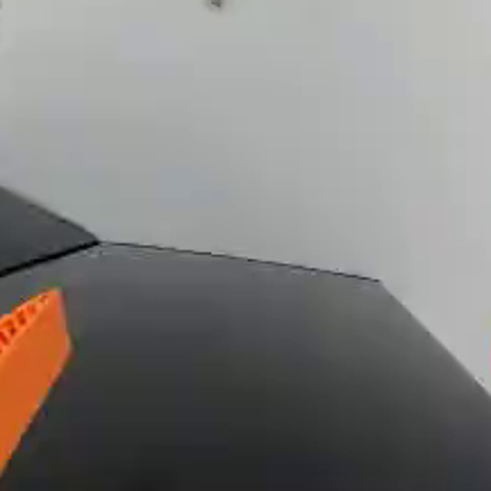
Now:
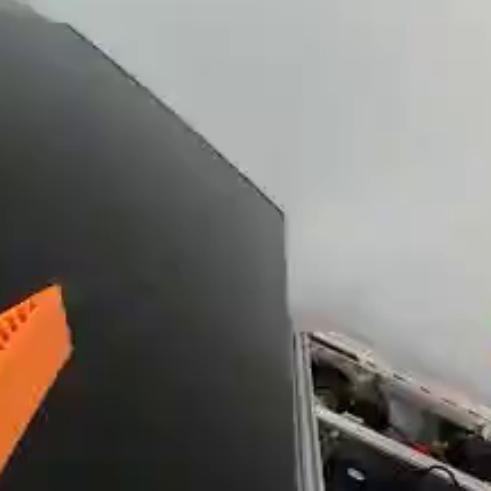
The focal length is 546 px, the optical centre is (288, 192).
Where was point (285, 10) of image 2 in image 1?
[319, 236]
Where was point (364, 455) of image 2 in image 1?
out of view
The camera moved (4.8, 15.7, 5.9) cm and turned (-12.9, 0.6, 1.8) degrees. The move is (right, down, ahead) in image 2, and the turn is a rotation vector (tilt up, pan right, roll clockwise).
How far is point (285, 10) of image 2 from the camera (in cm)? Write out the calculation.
Match in image 1: (319, 236)
Lens distortion: small
Corrected for the turn = (319, 236) rotated by (12.9, -0.6, -1.8) degrees = (313, 112)
Parallax in y = 112 - 10 = 102 px
Pixels from centre = 112 - 192 = -80 px
Depth = (focal length * move down - pixels from centre * move ahead) / parallax = (546 * 15.7 - (-80) * 5.9) / 102 = (8572.2 - (-472)) / 102 = 9044.2 / 102 = 88.7 cm
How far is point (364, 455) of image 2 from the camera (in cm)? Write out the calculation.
Match in image 1: out of view, so can't triangulate
Depth: about 67.0 cm
